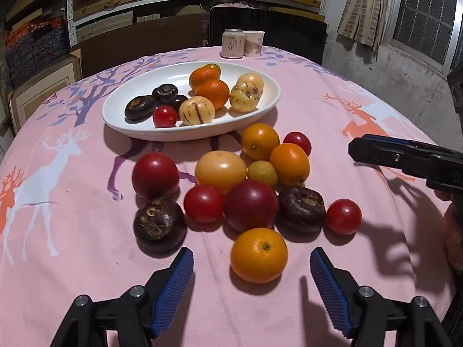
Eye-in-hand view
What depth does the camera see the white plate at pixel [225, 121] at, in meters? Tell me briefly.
0.184 m, roughly.
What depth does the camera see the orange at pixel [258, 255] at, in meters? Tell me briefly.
0.109 m, roughly.
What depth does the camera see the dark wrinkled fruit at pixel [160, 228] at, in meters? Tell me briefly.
0.126 m, roughly.
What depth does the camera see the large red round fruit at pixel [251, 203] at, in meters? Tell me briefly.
0.132 m, roughly.
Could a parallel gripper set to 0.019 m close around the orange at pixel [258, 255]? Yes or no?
no
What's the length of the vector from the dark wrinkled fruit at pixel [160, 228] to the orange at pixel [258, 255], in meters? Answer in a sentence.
My estimate is 0.068 m.
